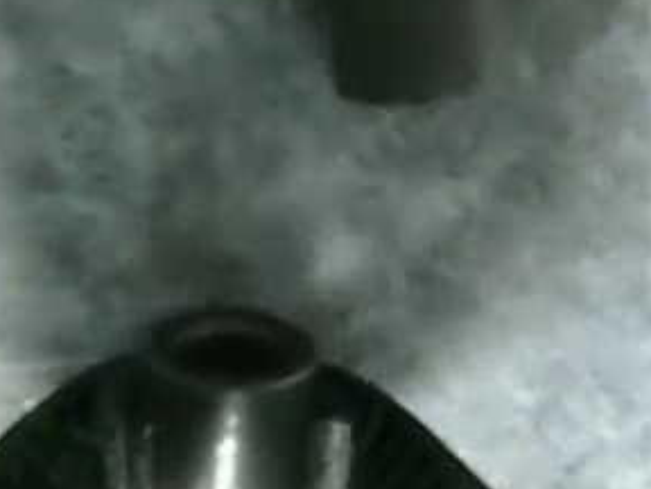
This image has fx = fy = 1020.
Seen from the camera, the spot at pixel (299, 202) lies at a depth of 13.5 centimeters.
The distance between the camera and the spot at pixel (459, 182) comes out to 13.7 centimeters.
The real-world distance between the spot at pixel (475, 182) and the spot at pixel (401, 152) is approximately 1.1 centimeters.
